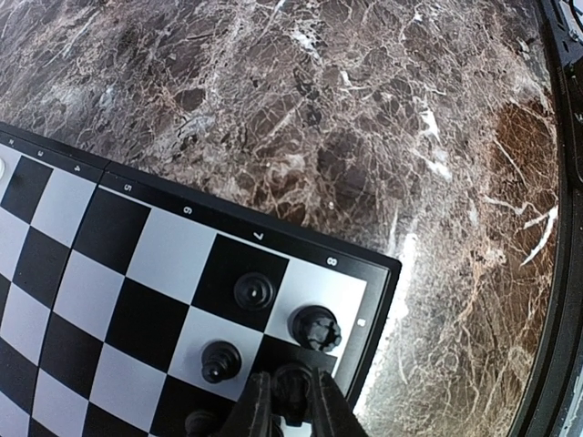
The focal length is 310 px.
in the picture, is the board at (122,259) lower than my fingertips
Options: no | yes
no
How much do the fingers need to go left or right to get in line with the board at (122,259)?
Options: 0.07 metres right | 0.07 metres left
0.07 metres left
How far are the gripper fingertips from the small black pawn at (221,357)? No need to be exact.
0.03 metres.
